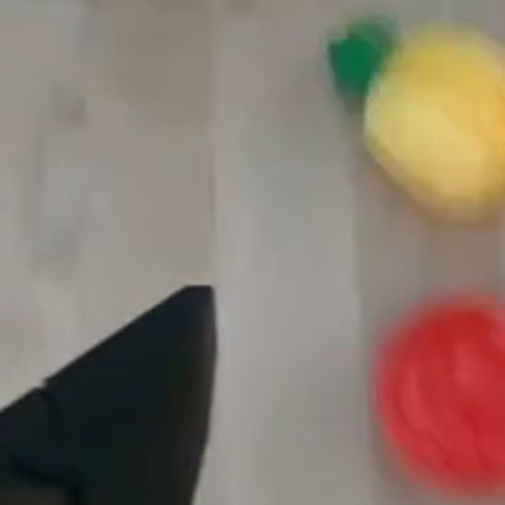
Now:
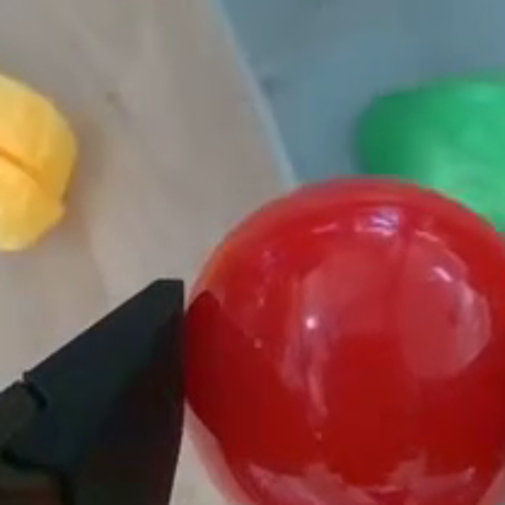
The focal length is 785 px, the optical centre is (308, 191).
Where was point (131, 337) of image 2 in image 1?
on the gripper
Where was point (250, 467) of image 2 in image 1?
moved
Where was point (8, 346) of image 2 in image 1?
[394, 302]
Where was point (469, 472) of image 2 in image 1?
moved
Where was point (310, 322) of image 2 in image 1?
out of view
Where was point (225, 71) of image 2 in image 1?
out of view
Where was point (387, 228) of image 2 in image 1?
out of view
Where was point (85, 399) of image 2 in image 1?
on the gripper
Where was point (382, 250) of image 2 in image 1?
out of view
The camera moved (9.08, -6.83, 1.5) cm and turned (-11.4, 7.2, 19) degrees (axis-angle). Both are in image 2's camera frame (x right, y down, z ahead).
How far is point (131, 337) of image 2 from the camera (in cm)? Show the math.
Same point in image 1: it moves with the camera, so can't triangulate
Depth ≈ 8.7 cm
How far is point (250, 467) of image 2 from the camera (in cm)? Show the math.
Same point in image 1: it moved, so can't triangulate
Depth ≈ 9.7 cm
